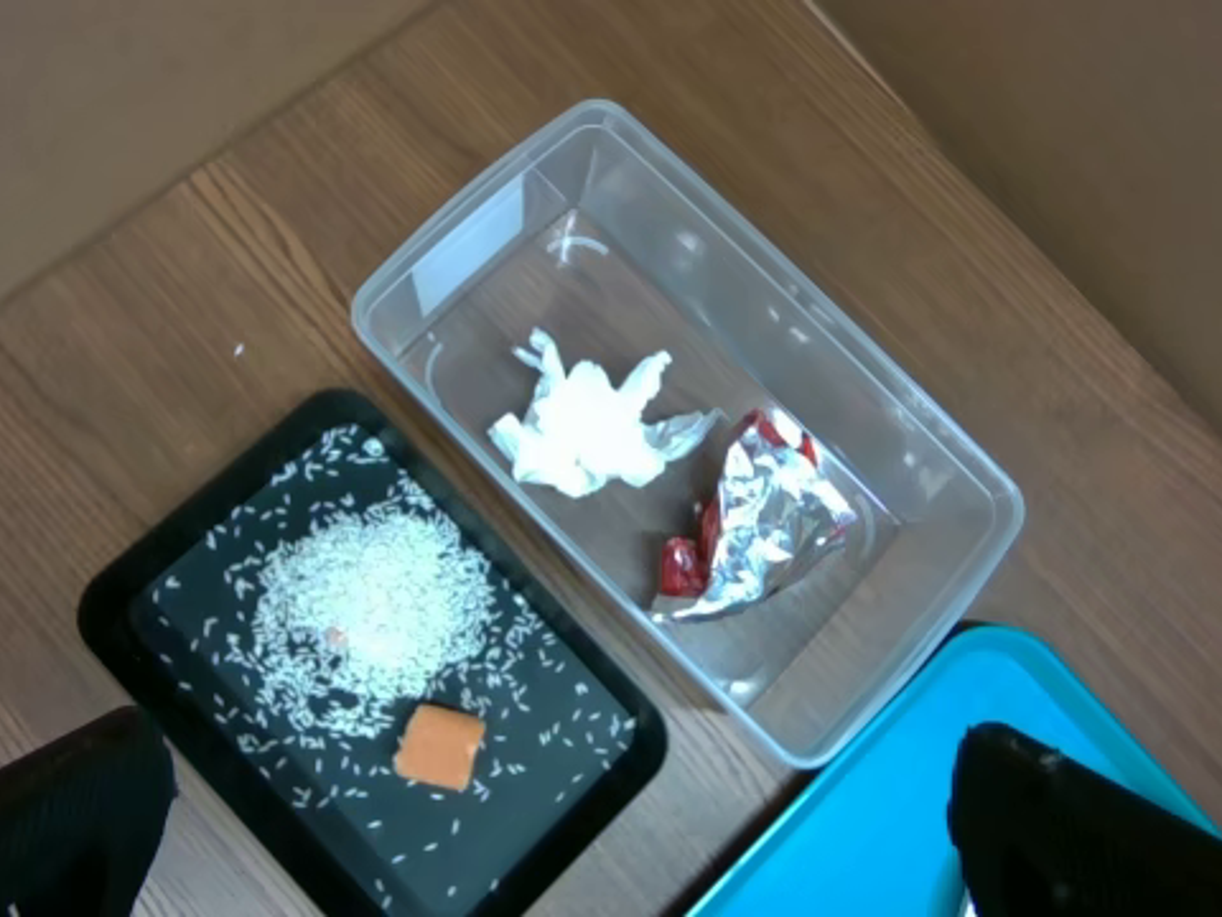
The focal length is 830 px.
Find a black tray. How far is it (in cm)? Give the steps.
Location: (505, 836)
Opposite edges: (236, 811), (512, 558)
Span in pixels = √((512 − 236)² + (811 − 558)²) = 374 px
Actual span ≈ 19.7 cm
Depth = focal length × actual span / span in pixels = 830 × 19.7 / 374 = 43.7 cm
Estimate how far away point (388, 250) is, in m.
0.508
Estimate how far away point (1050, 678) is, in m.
0.494
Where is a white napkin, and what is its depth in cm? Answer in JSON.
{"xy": [579, 447], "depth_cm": 45.7}
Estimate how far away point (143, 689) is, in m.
0.437
